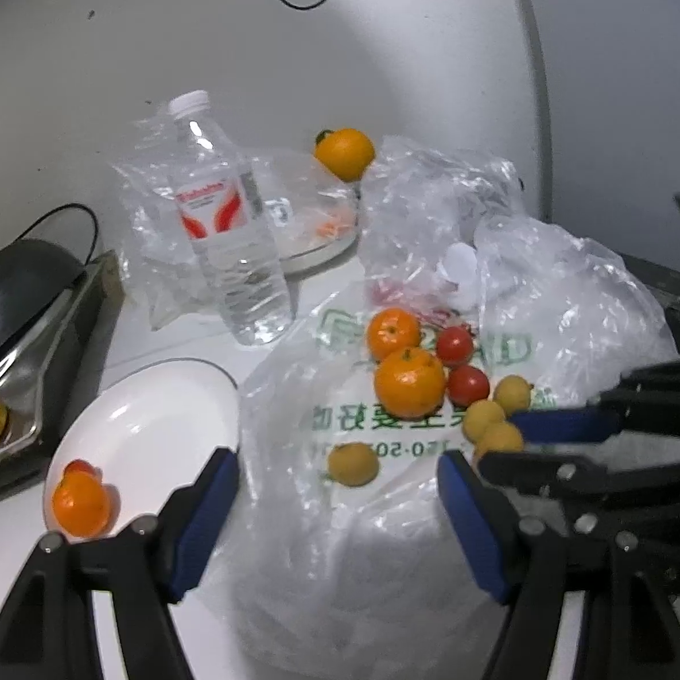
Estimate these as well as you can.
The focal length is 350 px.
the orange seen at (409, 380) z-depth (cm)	20.0
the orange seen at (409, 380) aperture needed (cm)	4.3
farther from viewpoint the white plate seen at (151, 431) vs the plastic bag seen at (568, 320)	white plate
